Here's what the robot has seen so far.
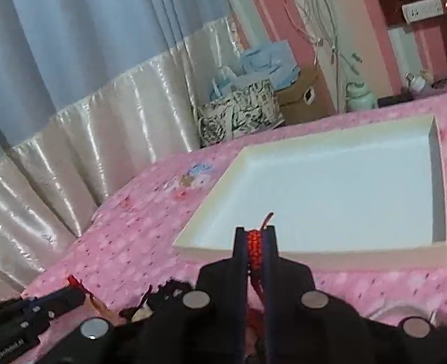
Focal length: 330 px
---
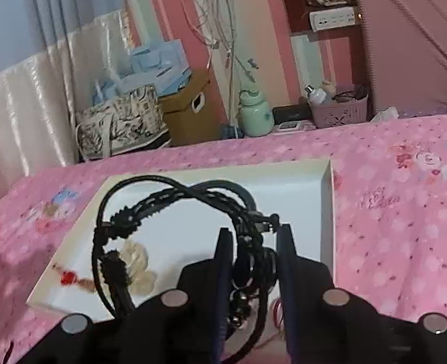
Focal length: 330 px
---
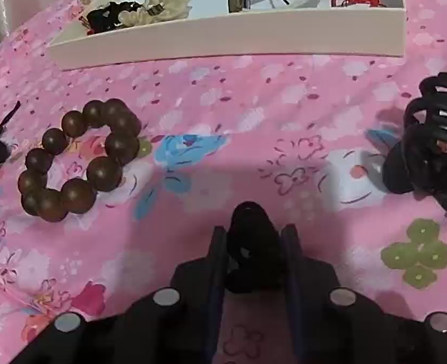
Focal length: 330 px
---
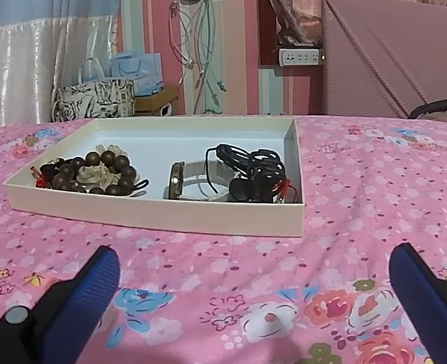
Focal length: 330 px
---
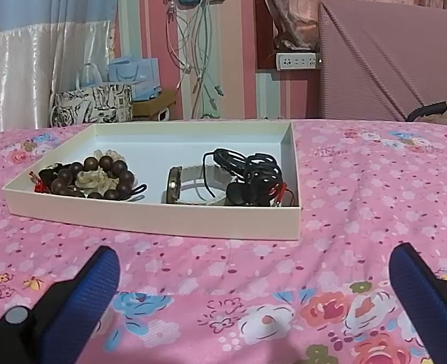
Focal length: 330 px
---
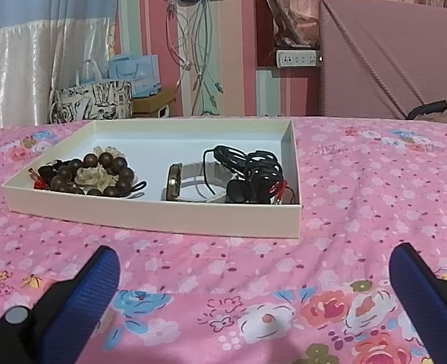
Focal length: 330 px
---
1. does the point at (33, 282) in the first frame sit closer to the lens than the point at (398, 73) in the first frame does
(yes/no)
Yes.
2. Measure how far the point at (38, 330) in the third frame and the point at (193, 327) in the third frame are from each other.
4.2 inches.
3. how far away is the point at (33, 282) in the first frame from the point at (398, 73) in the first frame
49.5 inches.
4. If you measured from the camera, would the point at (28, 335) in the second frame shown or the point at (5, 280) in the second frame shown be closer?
The point at (28, 335) in the second frame shown.
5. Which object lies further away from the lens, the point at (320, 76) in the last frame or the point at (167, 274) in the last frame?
The point at (320, 76) in the last frame.
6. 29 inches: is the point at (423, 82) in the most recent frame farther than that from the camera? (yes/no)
Yes.
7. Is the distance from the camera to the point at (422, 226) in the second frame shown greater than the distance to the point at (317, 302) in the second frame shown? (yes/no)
Yes.
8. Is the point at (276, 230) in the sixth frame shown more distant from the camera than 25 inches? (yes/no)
No.
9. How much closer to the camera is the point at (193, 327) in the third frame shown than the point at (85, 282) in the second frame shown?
11.5 inches.
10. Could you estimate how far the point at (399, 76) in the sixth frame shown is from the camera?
38.7 inches.
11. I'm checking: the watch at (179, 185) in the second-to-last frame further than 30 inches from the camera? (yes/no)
No.
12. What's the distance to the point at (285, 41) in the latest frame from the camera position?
43.4 inches.
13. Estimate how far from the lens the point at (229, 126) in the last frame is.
19.3 inches.
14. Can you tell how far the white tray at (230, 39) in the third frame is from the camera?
8.3 inches.
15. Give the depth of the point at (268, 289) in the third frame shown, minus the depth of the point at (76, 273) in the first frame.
-16.1 inches.
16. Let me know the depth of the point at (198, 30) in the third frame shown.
8.4 inches.
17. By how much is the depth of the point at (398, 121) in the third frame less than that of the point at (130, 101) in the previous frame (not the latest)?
31.5 inches.
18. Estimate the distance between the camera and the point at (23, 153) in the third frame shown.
9.3 inches.
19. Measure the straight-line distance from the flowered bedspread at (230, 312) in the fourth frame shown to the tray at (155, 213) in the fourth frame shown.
4.7 inches.
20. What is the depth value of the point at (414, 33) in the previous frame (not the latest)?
37.1 inches.
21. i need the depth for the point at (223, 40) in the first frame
48.3 inches.
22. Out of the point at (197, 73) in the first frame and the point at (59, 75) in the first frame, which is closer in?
The point at (59, 75) in the first frame.
